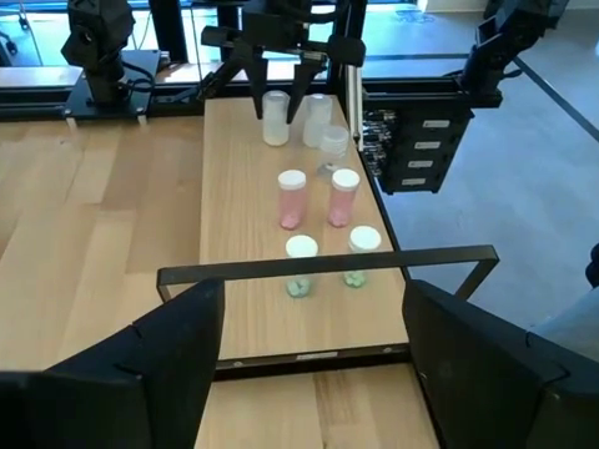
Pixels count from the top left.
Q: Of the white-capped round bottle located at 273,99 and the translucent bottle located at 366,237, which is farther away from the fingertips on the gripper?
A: the white-capped round bottle
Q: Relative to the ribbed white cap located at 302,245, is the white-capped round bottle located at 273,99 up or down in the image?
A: up
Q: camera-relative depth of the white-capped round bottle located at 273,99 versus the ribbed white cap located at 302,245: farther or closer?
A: farther
